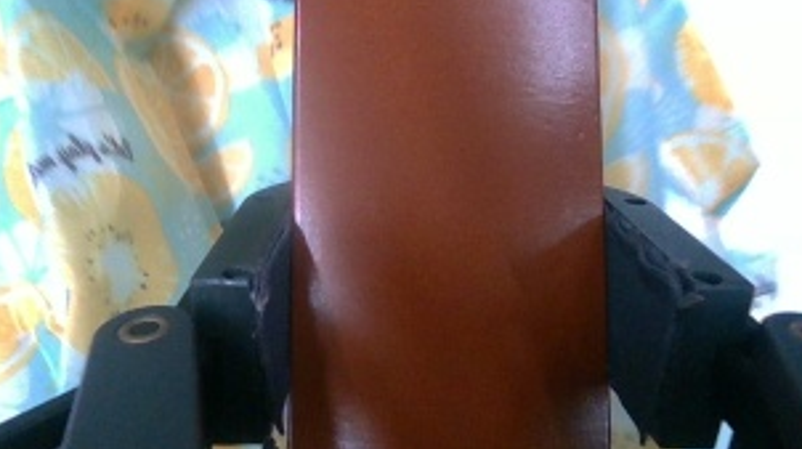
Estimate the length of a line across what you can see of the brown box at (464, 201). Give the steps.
True span ~ 4.3 cm
Opposite edges: (296, 201), (601, 201)
Span in pixels = 601 - 296 = 305 px
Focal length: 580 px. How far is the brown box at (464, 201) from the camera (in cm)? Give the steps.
Distance = focal length * true span / span in pixels = 580 * 4.3 / 305 = 8.2 cm
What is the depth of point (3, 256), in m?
0.19
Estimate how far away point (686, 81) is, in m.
0.25
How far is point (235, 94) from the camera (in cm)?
21.1
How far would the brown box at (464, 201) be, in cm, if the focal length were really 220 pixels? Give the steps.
Distance = focal length * true span / span in pixels = 220 * 4.3 / 305 = 3.1 cm
